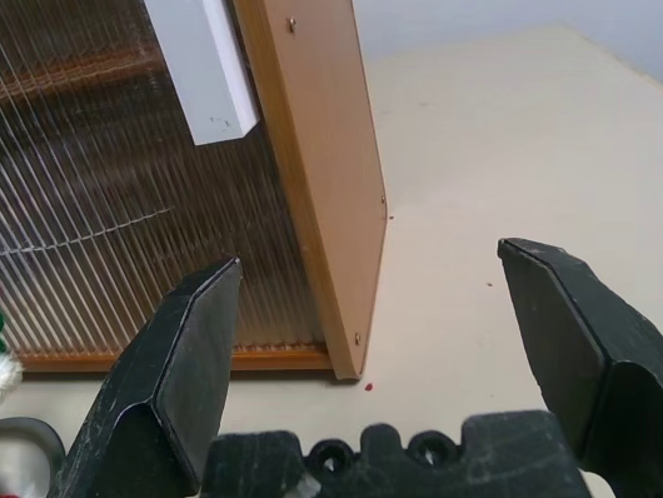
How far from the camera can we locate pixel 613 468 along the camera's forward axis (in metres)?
0.072

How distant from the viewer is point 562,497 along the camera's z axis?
0.180 ft

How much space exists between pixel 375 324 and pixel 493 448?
18.8 cm

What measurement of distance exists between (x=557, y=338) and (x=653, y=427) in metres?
0.019

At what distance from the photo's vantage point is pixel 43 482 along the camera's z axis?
0.186 m

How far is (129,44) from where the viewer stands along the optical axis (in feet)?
0.580

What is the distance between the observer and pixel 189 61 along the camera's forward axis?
16.5cm

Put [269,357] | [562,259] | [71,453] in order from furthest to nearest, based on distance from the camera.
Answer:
[269,357]
[562,259]
[71,453]

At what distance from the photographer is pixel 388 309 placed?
256mm

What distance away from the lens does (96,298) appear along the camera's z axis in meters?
0.245

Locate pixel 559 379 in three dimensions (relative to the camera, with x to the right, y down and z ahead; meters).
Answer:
(0.036, 0.021, 0.080)

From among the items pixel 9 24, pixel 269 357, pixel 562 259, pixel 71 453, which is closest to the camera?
pixel 71 453

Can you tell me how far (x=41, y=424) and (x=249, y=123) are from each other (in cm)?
16.4

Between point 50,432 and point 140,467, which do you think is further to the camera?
point 50,432

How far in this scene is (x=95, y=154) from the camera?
0.203 m

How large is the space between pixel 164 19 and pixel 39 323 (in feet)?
0.615

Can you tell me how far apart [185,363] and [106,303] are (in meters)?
0.195

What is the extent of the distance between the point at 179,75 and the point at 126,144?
46 mm

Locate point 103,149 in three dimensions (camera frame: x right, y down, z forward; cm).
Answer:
(-9.7, -4.2, 20.1)

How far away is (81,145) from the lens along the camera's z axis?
202 millimetres

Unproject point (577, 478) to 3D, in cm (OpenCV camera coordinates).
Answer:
(2.7, 2.5, 5.5)

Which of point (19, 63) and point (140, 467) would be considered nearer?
point (140, 467)

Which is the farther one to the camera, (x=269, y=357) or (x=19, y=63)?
(x=269, y=357)
